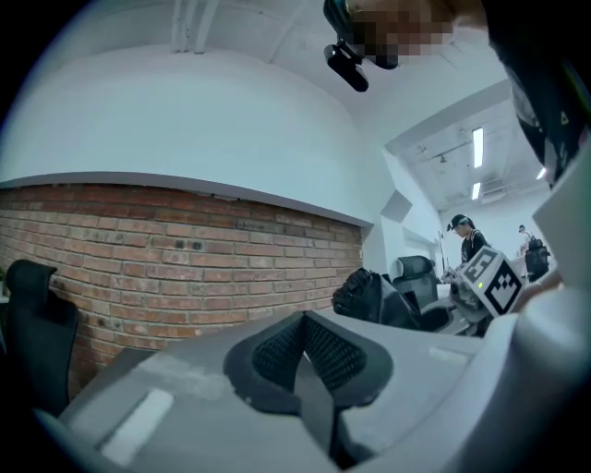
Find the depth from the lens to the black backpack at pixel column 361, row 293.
I'd estimate 19.2 centimeters.
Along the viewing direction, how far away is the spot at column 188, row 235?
I'd say 46.8 centimeters.
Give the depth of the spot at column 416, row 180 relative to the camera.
It's 204.1 centimeters away.
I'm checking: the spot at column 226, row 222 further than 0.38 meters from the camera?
yes
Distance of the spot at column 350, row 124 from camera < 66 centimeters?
no
